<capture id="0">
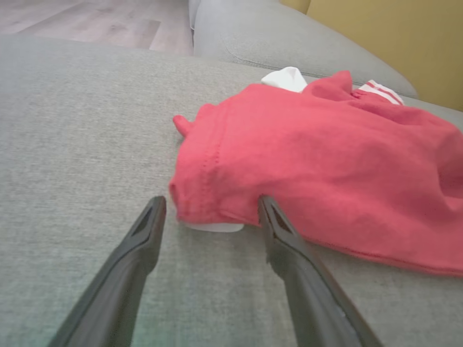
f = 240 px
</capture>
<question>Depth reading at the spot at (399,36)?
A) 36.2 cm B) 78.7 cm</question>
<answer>B</answer>
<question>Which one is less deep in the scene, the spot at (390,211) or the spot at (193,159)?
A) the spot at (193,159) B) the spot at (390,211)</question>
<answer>A</answer>
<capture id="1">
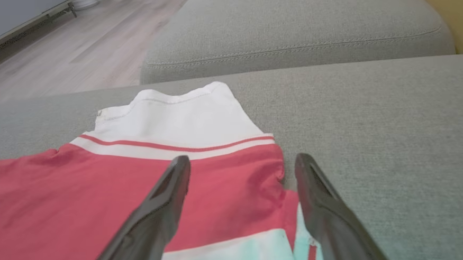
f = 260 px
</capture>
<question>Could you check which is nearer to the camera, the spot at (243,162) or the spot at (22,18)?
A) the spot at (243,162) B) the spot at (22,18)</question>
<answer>A</answer>
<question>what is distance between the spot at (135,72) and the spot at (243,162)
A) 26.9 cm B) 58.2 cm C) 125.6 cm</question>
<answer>C</answer>
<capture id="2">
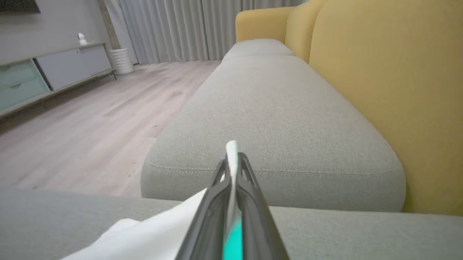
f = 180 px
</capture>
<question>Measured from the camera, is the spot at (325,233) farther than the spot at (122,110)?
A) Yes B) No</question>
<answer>B</answer>
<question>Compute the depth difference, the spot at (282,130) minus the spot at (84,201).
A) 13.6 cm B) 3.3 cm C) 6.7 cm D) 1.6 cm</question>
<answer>A</answer>
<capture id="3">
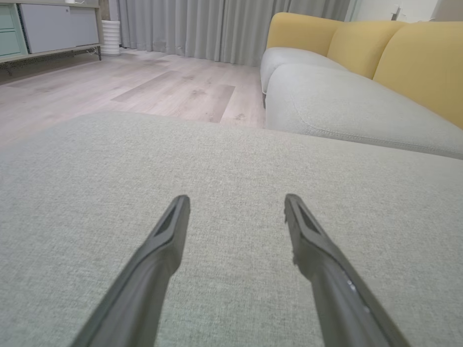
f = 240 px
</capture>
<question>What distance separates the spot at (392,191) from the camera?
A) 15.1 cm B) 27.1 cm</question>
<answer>B</answer>
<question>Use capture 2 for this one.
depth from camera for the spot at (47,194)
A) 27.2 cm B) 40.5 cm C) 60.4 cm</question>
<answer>A</answer>
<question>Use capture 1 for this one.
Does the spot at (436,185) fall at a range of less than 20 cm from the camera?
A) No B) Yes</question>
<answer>B</answer>
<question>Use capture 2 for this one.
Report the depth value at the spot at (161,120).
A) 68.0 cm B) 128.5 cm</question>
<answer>B</answer>
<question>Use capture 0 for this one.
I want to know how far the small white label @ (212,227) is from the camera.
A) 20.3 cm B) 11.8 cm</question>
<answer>B</answer>
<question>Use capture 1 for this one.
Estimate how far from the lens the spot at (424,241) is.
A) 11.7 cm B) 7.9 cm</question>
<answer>A</answer>
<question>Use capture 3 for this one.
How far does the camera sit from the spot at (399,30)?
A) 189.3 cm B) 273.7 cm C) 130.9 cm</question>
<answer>C</answer>
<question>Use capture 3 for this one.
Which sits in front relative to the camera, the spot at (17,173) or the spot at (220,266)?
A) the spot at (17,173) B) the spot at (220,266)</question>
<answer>B</answer>
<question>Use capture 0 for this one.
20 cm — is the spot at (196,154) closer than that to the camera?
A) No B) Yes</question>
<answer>B</answer>
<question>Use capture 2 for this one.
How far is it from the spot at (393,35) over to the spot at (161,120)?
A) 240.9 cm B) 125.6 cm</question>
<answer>B</answer>
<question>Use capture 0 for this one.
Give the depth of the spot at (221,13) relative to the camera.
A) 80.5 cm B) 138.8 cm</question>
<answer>A</answer>
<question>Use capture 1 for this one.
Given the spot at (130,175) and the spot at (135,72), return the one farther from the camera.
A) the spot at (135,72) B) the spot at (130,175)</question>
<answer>A</answer>
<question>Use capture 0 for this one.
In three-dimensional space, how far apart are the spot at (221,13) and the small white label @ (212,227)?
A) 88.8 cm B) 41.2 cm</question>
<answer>A</answer>
